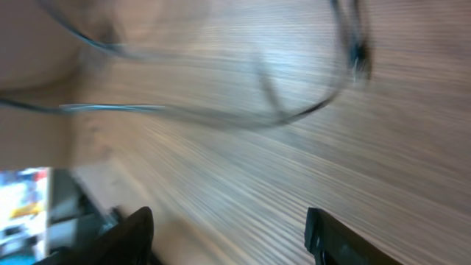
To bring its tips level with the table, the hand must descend six inches.
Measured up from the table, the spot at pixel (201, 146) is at zero inches.
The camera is eight inches above the table.
